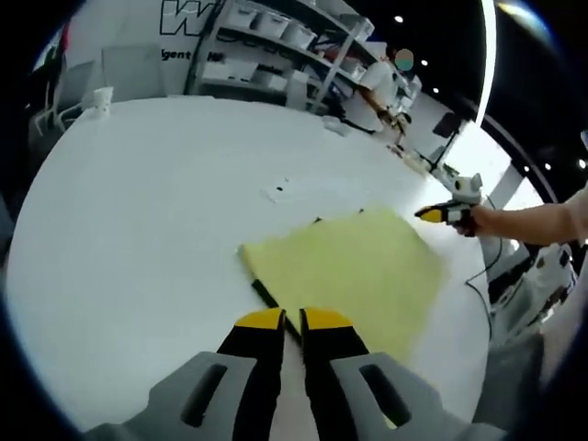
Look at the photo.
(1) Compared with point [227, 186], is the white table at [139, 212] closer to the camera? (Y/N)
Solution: Y
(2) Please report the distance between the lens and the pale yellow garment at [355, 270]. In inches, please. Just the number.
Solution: 9.3
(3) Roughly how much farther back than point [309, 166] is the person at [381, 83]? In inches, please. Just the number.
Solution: 28.9
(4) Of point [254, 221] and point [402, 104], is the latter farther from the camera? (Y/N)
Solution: Y
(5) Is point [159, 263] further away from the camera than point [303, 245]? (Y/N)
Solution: N
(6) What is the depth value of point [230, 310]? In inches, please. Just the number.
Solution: 5.9
